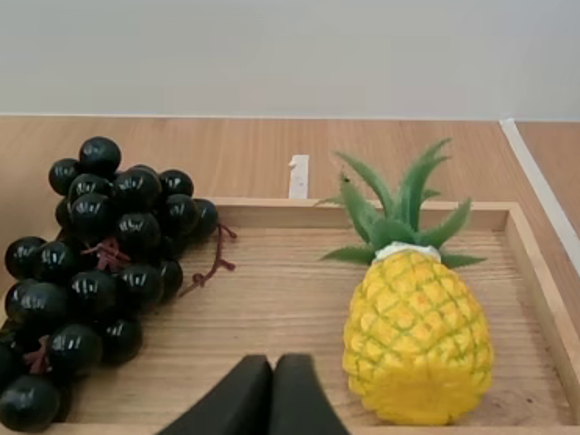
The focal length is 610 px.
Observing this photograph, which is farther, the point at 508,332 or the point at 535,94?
the point at 535,94

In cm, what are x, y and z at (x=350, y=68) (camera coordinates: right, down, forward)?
(4.7, -11.4, 45.9)

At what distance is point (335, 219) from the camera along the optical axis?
0.35 m

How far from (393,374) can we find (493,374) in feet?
0.25

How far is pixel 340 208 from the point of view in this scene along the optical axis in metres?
0.34

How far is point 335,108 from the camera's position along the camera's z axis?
18.84 inches

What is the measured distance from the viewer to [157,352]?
27.9 cm

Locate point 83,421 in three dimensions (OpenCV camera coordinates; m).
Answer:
(-0.082, 0.082, 0.251)

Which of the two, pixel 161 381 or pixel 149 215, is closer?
pixel 161 381

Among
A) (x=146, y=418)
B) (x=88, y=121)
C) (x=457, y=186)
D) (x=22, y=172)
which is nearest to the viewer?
(x=146, y=418)

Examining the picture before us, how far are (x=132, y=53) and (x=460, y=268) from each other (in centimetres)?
29.5

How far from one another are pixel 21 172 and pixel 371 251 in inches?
10.73

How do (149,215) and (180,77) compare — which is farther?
(180,77)

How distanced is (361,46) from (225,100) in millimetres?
114

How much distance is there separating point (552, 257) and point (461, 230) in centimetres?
5.4

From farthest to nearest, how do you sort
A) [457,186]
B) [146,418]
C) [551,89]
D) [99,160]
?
[551,89] > [457,186] > [99,160] > [146,418]

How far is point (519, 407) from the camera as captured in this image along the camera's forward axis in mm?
246

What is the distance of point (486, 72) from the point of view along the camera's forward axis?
1.488ft

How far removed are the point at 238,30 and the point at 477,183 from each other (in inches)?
8.08

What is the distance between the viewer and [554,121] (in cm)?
47.2

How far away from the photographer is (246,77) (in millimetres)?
469

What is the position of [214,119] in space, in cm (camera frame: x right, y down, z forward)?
(-5.8, -7.7, 48.6)

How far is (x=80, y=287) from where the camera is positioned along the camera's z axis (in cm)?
25.9
